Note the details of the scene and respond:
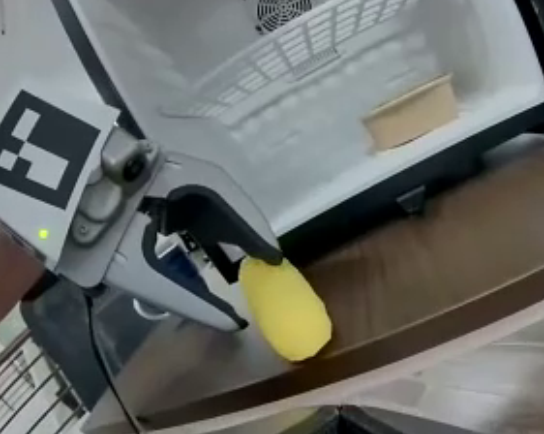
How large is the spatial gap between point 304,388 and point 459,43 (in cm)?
42.6

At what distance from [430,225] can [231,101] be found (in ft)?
1.143

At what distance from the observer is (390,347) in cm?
14.9

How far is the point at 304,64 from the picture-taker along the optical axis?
0.444 m

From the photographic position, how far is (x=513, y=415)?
0.522 metres

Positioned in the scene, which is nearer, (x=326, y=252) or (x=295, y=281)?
(x=295, y=281)

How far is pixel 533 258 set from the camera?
0.405ft

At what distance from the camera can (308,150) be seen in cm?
47.7

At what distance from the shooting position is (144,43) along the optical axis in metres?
0.365

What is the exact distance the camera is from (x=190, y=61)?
46.6 cm

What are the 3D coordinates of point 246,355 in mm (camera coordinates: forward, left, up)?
(224, 24, -110)

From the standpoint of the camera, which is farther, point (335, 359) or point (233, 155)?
point (233, 155)

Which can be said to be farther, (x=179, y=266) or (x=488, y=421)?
(x=488, y=421)

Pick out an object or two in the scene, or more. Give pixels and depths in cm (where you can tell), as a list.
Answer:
- corn (285,307): 18.3 cm
- wire shelf (343,18)
- tray (413,113): 28.0 cm

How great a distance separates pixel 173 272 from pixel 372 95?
40.0 centimetres

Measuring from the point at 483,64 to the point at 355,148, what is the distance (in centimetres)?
22.5

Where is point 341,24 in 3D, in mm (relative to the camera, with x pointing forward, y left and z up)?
(327, -75, 239)

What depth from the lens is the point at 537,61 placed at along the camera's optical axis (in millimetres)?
200
